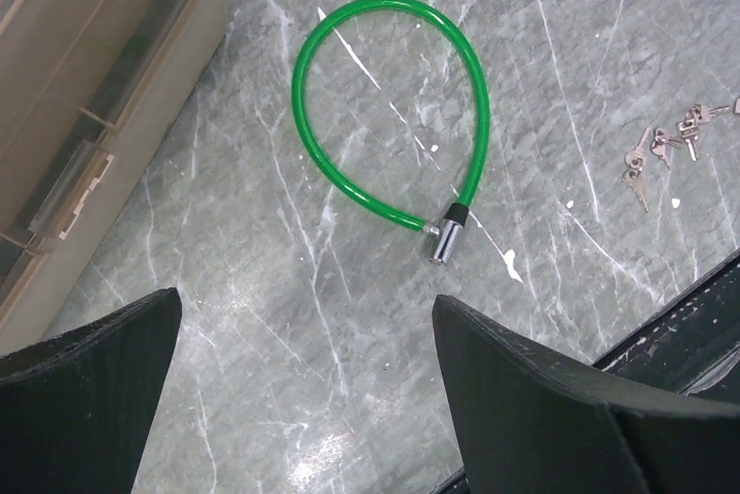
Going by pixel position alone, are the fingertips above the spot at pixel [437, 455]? Yes.
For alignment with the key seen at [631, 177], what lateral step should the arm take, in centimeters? Right 30.5 centimeters.
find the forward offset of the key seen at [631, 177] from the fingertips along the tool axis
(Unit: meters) About 0.249 meters.
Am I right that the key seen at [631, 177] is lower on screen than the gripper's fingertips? No.
